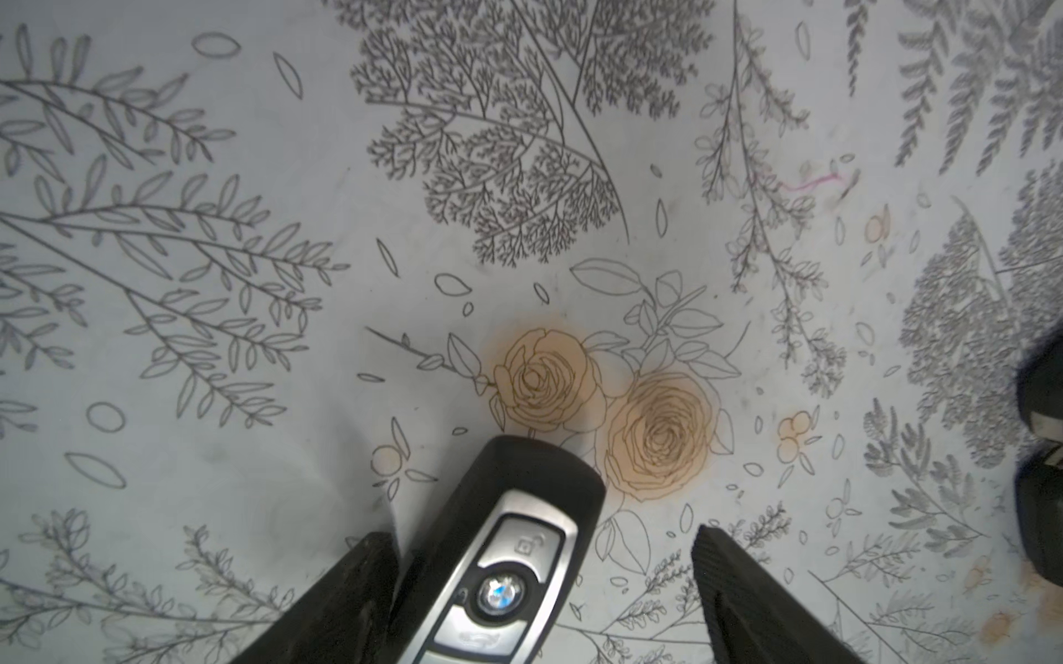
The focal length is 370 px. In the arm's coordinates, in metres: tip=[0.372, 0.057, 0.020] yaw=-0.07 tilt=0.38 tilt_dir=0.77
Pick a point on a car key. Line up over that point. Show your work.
Car key: pixel (506, 574)
Spot straight below the gripper: (538, 545)
Offset right in the picture: about -0.010 m
Offset up in the picture: about 0.002 m
Picture right, in the arm's axes = (cos(yaw), sin(yaw)) = (cos(-0.07), sin(-0.07)) = (0.998, -0.070)
Picture up, in the arm's axes = (-sin(yaw), cos(yaw)) = (0.070, 0.998)
Move = offset right * picture right + offset up * picture up = -0.010 * (0.998, -0.070) + 0.002 * (0.070, 0.998) = (-0.010, 0.003) m
Target = tip + move = (0.372, 0.057) + (-0.010, 0.003) = (0.362, 0.060) m
Distance to move = sqrt((-0.010)^2 + 0.003^2) = 0.010 m
Lined up before the move (within 0.02 m)? 0.010 < 0.02, so yes
